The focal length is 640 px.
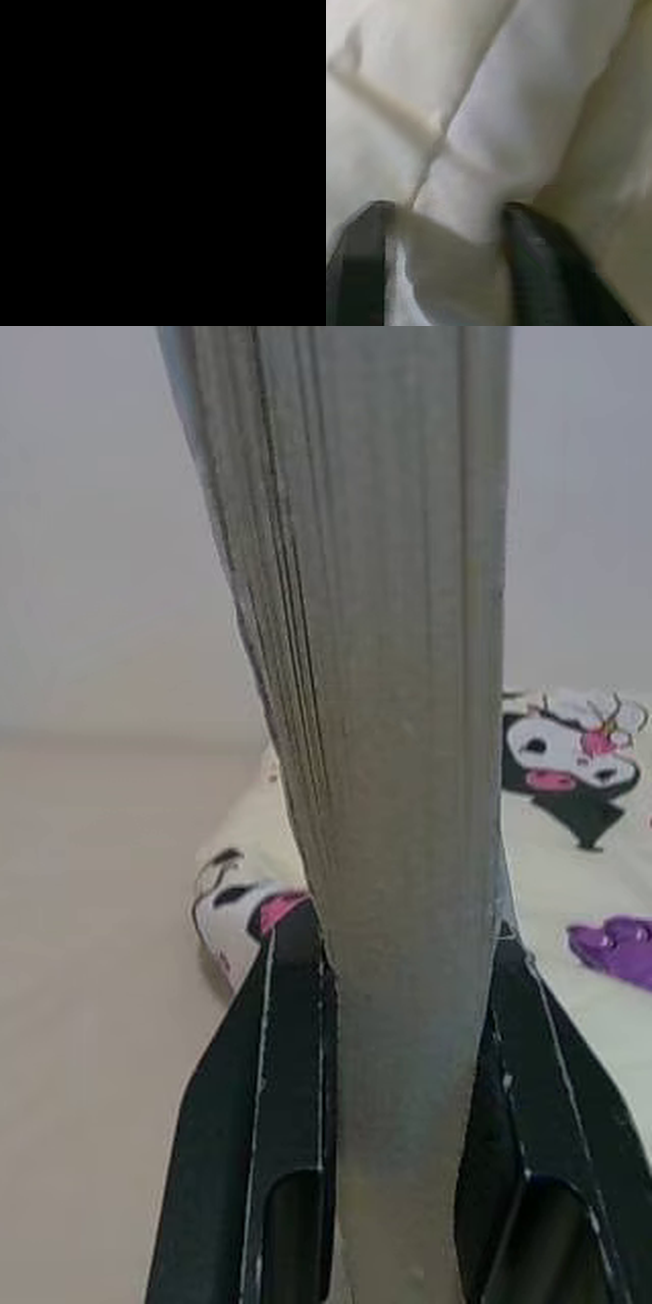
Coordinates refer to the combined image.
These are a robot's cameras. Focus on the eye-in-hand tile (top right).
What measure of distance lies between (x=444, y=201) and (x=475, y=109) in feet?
0.059

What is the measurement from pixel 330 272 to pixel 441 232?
2.9 centimetres

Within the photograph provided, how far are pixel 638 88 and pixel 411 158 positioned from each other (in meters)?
0.056

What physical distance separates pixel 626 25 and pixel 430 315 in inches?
2.92

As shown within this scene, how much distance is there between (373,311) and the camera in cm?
8.3

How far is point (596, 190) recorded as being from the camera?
13.7cm

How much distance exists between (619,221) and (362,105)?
2.36 inches

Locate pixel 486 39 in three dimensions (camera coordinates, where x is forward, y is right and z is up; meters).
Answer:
(0.120, -0.001, 0.023)

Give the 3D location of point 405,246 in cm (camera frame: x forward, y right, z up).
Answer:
(11.1, -1.5, -1.5)

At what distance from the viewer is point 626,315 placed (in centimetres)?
8.8

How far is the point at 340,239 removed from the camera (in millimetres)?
96

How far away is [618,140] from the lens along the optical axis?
140 mm

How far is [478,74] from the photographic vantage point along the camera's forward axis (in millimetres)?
119

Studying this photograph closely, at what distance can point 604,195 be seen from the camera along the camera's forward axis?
0.452 feet

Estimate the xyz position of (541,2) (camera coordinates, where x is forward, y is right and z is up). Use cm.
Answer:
(12.3, 1.0, 3.1)

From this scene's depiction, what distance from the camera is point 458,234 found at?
0.113m

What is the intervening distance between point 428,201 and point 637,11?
0.066 meters

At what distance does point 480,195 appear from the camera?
11.4 cm
